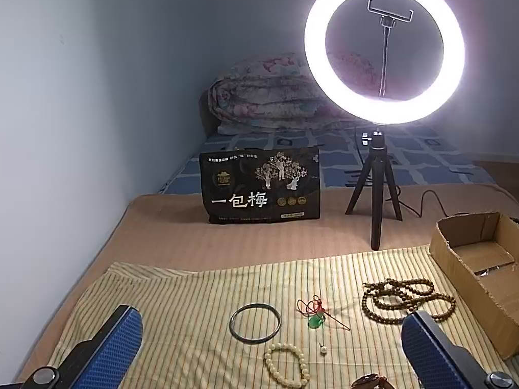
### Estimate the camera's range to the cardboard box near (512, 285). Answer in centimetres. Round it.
Its depth is about 39 cm.

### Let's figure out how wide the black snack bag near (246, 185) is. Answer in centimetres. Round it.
14 cm or so.

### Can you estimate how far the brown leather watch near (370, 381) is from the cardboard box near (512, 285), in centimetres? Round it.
Roughly 31 cm.

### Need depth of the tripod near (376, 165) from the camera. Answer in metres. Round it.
0.52 m from the camera.

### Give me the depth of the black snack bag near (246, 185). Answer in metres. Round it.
Approximately 0.61 m.

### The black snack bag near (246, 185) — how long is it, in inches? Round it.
9 in or so.

